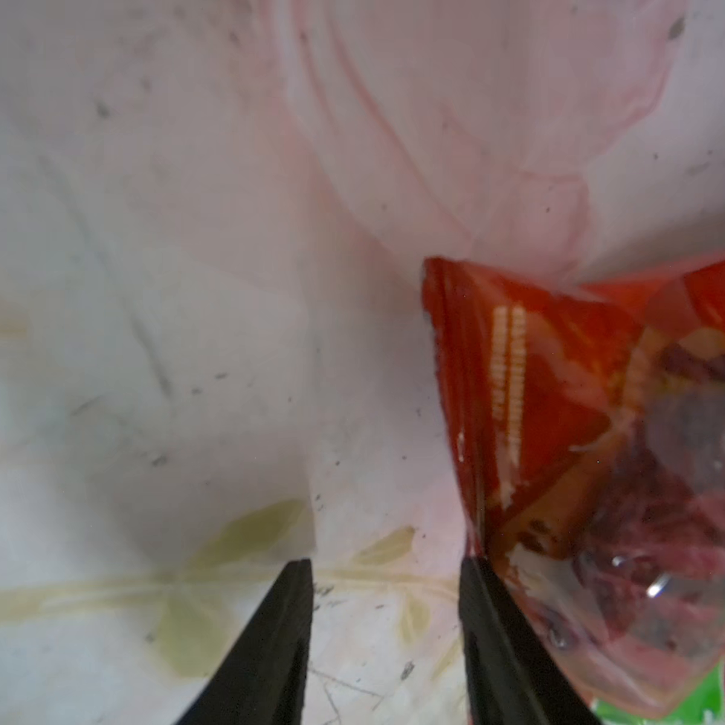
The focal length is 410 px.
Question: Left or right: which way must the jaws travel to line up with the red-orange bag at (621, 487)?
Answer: Right.

